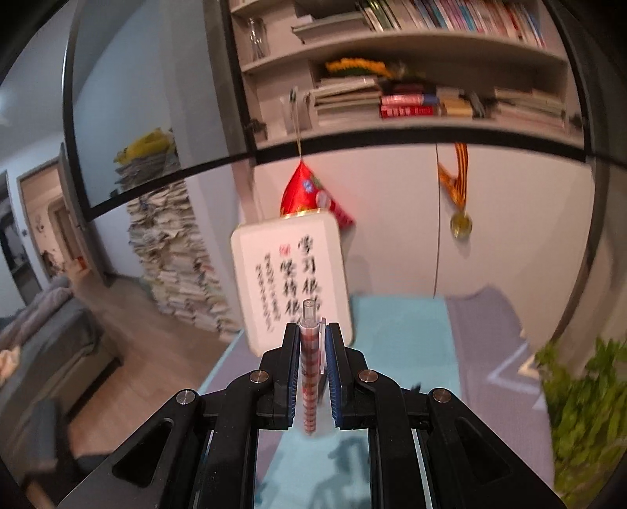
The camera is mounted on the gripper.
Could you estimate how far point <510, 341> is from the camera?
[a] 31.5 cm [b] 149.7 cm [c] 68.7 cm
[a] 31.5 cm
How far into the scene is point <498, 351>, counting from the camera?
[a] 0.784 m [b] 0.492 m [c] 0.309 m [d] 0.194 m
[c] 0.309 m
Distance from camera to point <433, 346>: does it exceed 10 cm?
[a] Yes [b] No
[a] Yes
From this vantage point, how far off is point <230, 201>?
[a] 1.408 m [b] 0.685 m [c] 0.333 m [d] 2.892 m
[b] 0.685 m
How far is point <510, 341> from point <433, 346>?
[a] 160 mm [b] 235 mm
[a] 160 mm
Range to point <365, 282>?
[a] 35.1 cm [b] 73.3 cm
[b] 73.3 cm
